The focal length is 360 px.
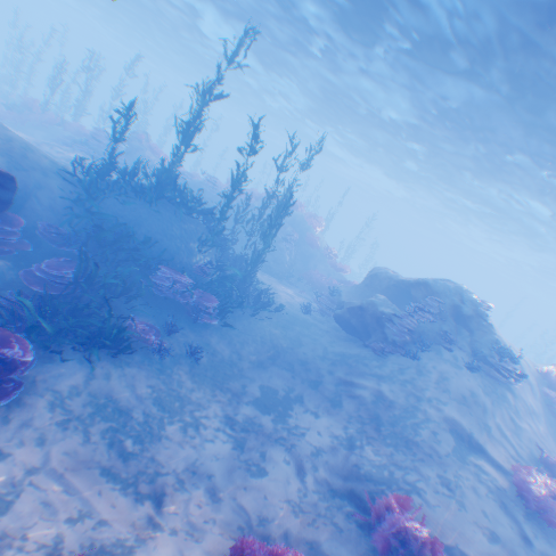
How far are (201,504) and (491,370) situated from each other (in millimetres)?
11040

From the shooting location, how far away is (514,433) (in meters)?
11.6

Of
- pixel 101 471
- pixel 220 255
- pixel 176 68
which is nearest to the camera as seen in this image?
pixel 101 471

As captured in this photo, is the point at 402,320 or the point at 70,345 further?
the point at 402,320

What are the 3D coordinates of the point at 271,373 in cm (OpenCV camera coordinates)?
(-17, 294, 1113)

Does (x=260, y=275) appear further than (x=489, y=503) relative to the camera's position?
Yes

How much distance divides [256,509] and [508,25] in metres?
15.9

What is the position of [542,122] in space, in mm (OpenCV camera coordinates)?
(11769, -6874, 15829)

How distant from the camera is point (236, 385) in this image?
10.2m

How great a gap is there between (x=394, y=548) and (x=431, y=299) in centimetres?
936

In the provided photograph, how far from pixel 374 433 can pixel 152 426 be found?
5.73 meters

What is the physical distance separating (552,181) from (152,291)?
2290 cm

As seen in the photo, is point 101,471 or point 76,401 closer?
point 101,471

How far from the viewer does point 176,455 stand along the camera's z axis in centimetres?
785

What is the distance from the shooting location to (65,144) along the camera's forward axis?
70.4ft

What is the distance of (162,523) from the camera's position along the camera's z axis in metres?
6.39

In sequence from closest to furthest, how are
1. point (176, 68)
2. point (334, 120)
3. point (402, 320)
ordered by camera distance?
point (402, 320)
point (334, 120)
point (176, 68)

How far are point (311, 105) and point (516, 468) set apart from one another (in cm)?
3160

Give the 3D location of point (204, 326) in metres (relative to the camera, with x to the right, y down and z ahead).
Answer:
(-2.33, 1.57, 11.79)

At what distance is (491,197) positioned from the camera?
29.9 meters

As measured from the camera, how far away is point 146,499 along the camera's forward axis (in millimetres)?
6805

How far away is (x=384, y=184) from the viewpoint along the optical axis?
5031cm

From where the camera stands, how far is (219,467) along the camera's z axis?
7.91 meters
